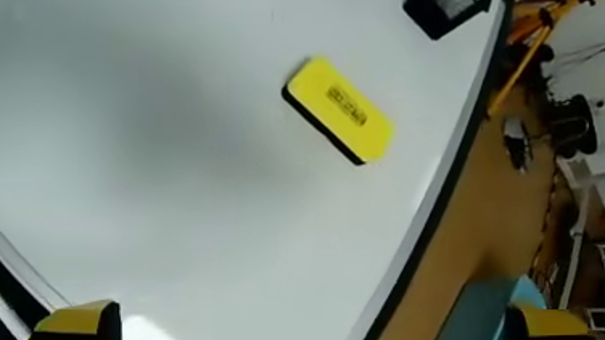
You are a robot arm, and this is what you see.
Let me know the length of the yellow eraser @ (x=321, y=91).
A: 11.2 cm B: 5.5 cm
A: 11.2 cm
